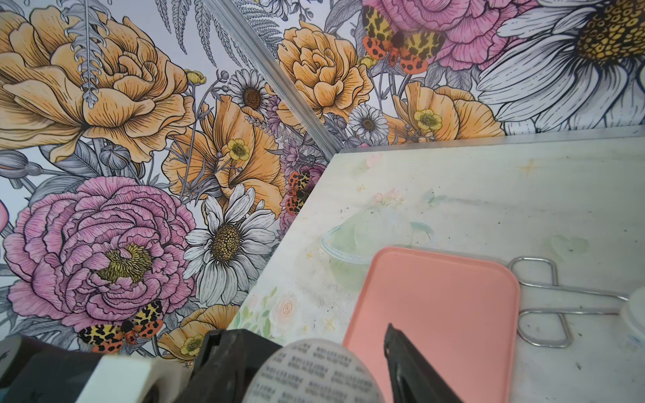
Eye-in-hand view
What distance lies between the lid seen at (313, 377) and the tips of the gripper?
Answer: Roughly 0.6 inches
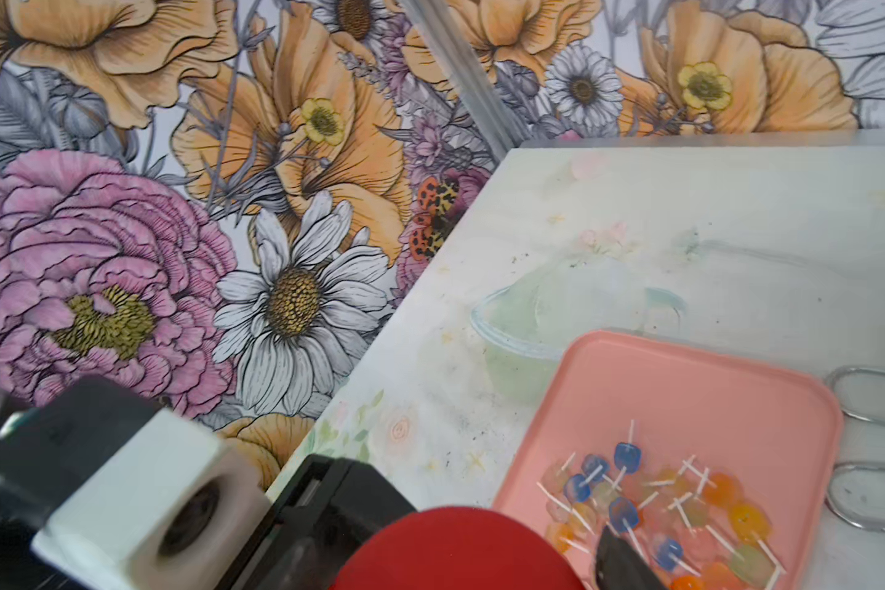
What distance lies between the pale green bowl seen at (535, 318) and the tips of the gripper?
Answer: Roughly 16.5 inches
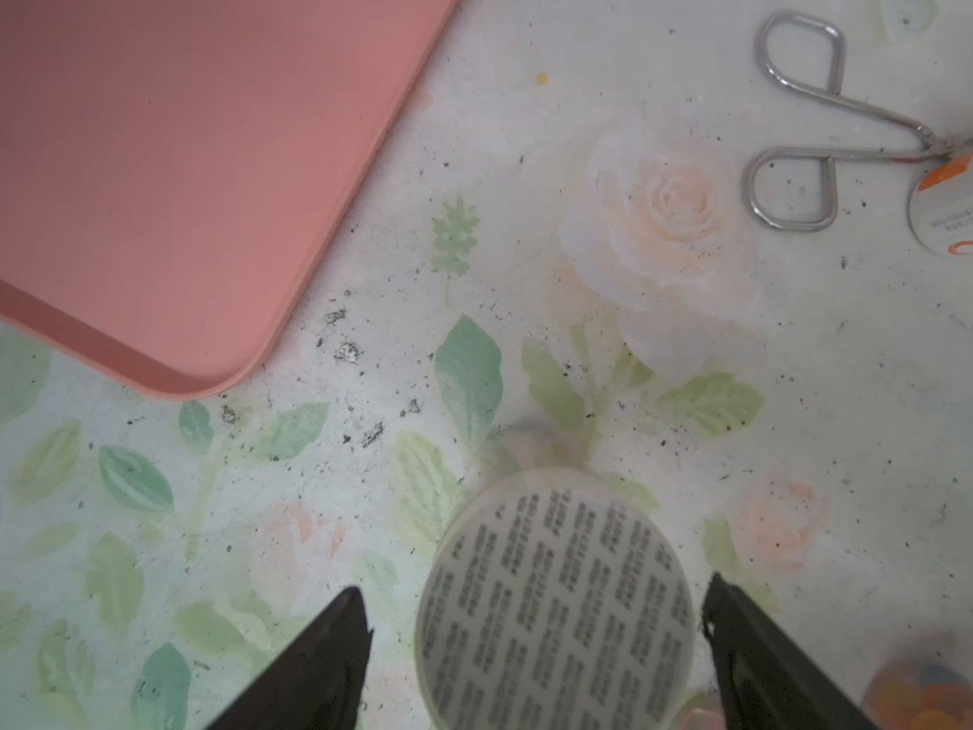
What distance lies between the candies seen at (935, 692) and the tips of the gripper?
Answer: Roughly 8.7 inches
